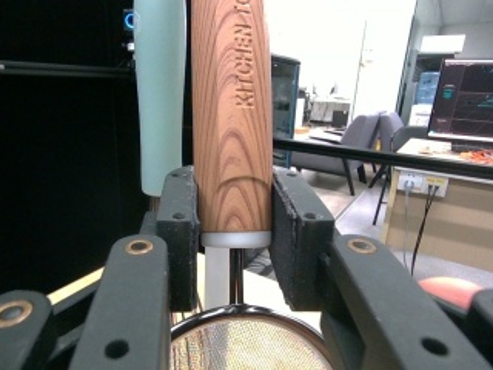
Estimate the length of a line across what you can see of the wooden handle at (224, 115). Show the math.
Physical size ≈ 2.3 cm
Edges: (193, 116), (271, 115)
Size in the image = sqrt((271 - 193)^2 + (116 - 115)^2) = 78 px
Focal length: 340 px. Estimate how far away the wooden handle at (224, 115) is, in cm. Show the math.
Distance from the camera = focal length * physical size / size in the image = 340 * 2.3 / 78 = 10.0 cm
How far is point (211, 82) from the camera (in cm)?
9.5
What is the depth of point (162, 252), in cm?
7.0
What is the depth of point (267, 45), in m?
0.098
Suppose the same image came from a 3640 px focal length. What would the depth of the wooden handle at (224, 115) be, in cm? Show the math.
Distance from the camera = focal length * physical size / size in the image = 3640 * 2.3 / 78 = 107.3 cm
